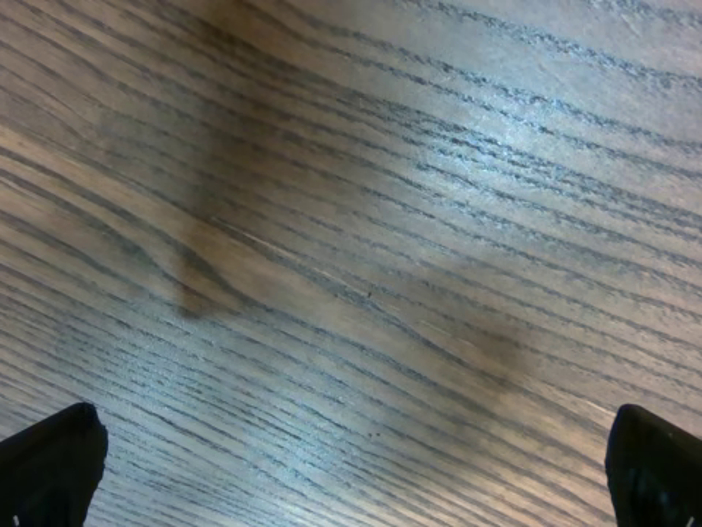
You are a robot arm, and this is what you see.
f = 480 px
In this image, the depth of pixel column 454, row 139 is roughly 11.0 cm.
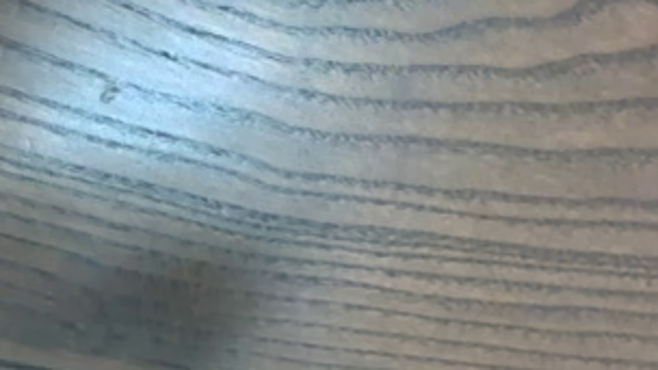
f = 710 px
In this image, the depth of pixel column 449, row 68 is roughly 17.8 cm.
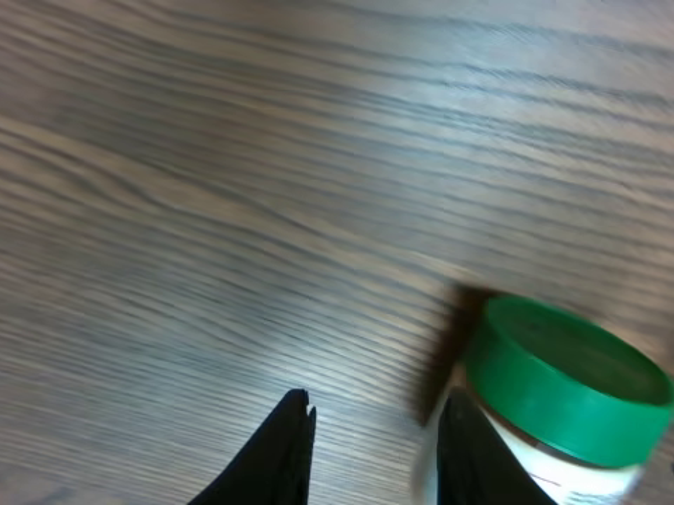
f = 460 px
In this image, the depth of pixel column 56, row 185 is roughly 16.9 cm.
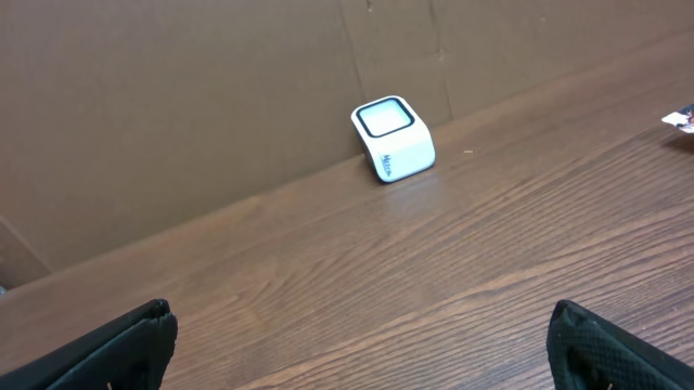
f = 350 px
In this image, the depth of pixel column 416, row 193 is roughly 46.8 cm.
